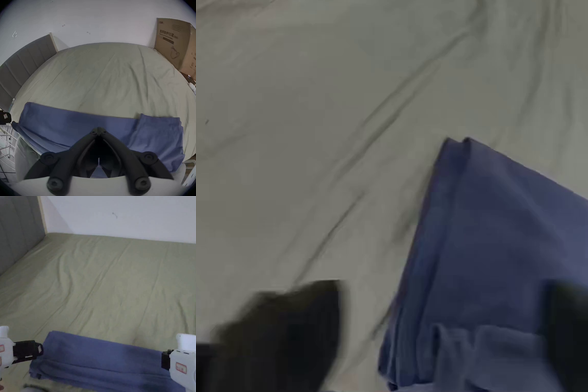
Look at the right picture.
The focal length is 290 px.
<question>How far off is the spot at <524, 117> from whoever took this picture?</question>
<answer>about 26.6cm</answer>
<question>How far does the camera sit from the spot at <400, 241>?</question>
<answer>about 19.6cm</answer>
<question>depth of the spot at <322, 139></question>
<answer>about 20.9cm</answer>
<question>Range to the spot at <283, 53>?</question>
<answer>about 23.0cm</answer>
<question>What distance is there between the spot at <227, 201> and the spot at <283, 53>?</question>
<answer>about 13.8cm</answer>
<question>Which one is closer up, the spot at <227, 201> or the spot at <498, 164>?</question>
<answer>the spot at <227, 201></answer>
<question>What is the distance between the camera and the spot at <477, 174>?</question>
<answer>about 22.3cm</answer>
<question>Measure the straight-line distance from the spot at <322, 139> to the spot at <498, 164>.</question>
<answer>about 14.2cm</answer>
